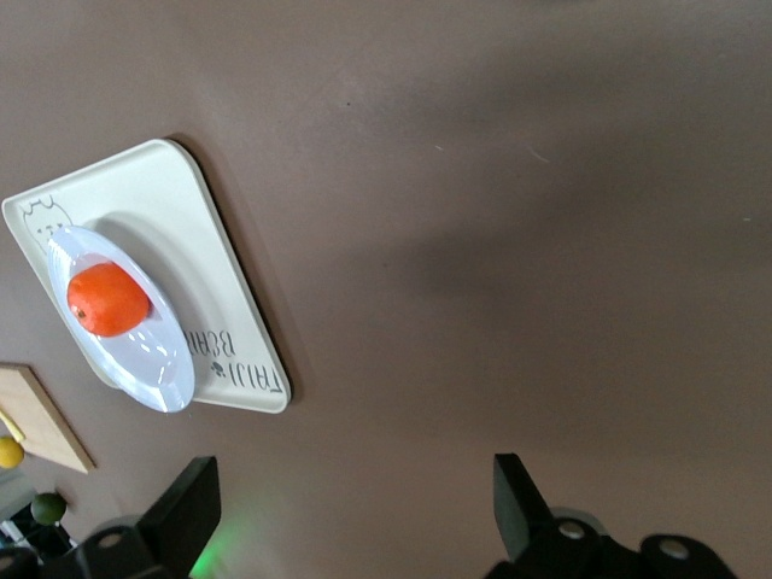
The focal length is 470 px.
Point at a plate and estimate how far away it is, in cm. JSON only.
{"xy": [157, 362], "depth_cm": 56.0}
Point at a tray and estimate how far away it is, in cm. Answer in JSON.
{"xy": [206, 265], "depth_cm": 42.2}
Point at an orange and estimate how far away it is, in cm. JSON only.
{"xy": [106, 300], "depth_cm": 45.0}
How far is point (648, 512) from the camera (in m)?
0.31
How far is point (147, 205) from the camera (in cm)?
42.6
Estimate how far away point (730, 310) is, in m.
0.23
